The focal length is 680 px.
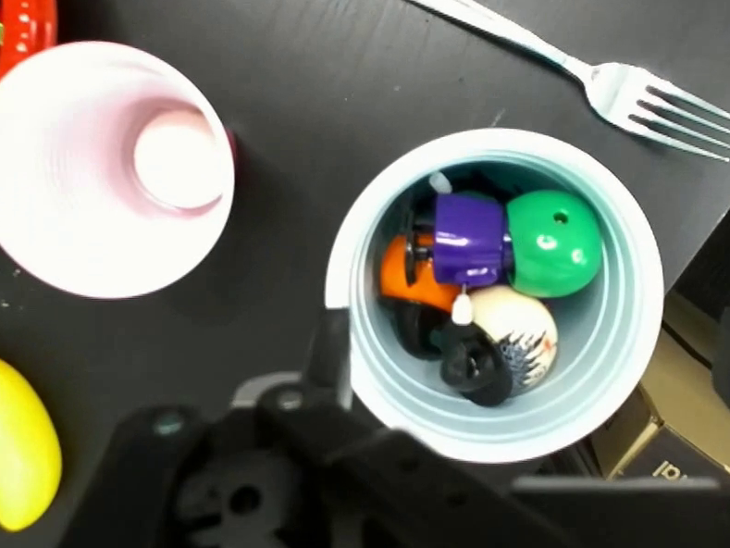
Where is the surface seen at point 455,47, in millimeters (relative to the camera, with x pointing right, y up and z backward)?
(40, 100, -297)

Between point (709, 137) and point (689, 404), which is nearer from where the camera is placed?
point (709, 137)

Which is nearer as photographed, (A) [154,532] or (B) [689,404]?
(A) [154,532]

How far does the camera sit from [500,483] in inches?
12.85

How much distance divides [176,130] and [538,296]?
170mm

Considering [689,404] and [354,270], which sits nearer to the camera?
[354,270]

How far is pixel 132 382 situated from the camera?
0.329 m

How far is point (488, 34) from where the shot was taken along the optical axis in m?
0.295

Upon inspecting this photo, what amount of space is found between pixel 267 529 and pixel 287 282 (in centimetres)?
20.0

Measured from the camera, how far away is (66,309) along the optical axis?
0.325 metres

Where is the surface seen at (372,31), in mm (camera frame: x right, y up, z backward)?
(3, 107, -297)

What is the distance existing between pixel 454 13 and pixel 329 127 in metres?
0.074

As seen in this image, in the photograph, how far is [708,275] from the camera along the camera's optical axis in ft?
3.427

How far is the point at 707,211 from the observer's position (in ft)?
0.992

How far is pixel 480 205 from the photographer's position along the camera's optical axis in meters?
0.206

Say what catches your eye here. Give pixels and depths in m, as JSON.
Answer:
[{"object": "yellow toy banana", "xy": [5, 446], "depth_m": 0.308}, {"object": "pale ball", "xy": [514, 327], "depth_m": 0.207}, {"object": "fork", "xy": [473, 21], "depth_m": 0.292}]

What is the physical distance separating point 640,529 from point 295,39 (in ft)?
0.858

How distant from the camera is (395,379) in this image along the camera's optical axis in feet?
0.696
